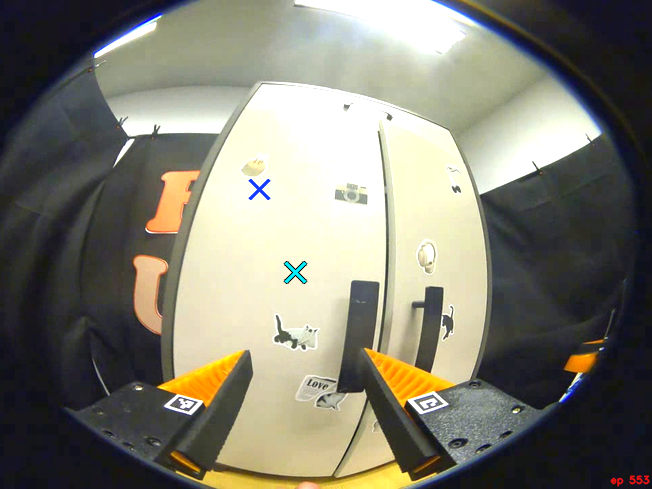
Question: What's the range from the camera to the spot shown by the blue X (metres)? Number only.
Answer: 0.270

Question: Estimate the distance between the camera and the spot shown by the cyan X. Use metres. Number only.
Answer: 0.244

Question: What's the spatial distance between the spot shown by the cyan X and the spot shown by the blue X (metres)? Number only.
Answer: 0.133

